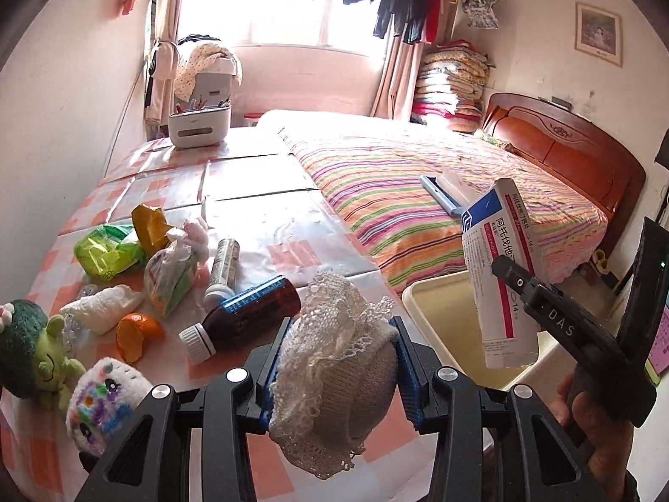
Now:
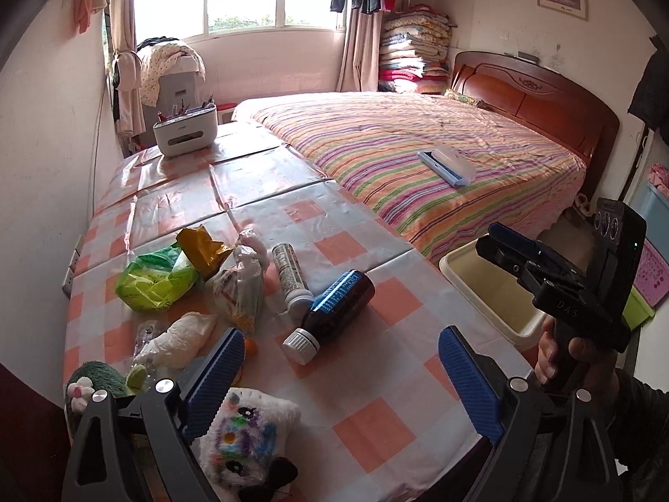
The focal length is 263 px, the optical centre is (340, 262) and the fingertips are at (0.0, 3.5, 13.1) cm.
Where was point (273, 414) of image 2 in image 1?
[134, 396]
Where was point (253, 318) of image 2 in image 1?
[166, 301]
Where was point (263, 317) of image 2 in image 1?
[183, 305]
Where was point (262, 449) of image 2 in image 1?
[110, 425]
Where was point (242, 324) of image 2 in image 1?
[157, 306]
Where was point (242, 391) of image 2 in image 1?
[121, 366]
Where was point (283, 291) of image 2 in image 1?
[209, 284]
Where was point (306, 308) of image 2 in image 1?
[216, 304]
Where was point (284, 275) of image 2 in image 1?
[214, 268]
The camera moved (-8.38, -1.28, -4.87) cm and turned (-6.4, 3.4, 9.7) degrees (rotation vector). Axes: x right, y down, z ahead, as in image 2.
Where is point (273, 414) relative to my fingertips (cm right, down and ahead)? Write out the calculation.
Same point in image 1: (134, 396)
Lens distortion: too large to triangulate
Estimated depth ≈ 17.5 cm
Right of the camera ≈ -5.3 cm
Down from the camera ≈ 11.8 cm
Offset = (right, down, depth) - fingertips = (-5.3, 11.8, 17.5) - (0.0, 3.5, 13.1) = (-5.3, 8.3, 4.4) cm
If I closed now, would that point be between the fingertips? no
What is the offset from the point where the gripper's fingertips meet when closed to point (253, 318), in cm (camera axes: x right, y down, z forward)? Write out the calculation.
Same point in image 1: (166, 301)
Lens distortion: too large to triangulate
Estimated depth ≈ 25.4 cm
Right of the camera ≈ -8.9 cm
Down from the camera ≈ 5.7 cm
Offset = (right, down, depth) - fingertips = (-8.9, 5.7, 25.4) - (0.0, 3.5, 13.1) = (-8.9, 2.2, 12.3) cm
If I closed now, would that point be between the fingertips? no
